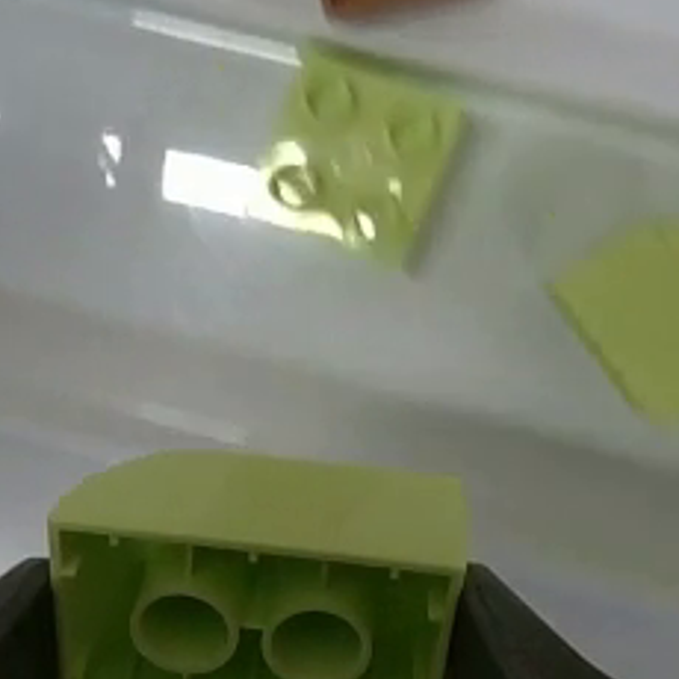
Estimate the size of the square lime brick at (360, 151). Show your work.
True size ≈ 3.2 cm
Edge pixels: (327, 234), (391, 75)
Size in pixels = sqrt((391 - 327)^2 + (234 - 75)^2) = 171 px
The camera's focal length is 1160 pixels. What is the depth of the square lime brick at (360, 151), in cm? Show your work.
Depth = focal length * true size / size in pixels = 1160 * 3.2 / 171 = 21.7 cm
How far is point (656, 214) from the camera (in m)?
0.223
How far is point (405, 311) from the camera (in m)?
0.232
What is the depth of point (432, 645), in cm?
13.4
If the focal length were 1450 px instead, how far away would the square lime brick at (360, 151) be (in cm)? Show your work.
Depth = focal length * true size / size in pixels = 1450 * 3.2 / 171 = 27.1 cm
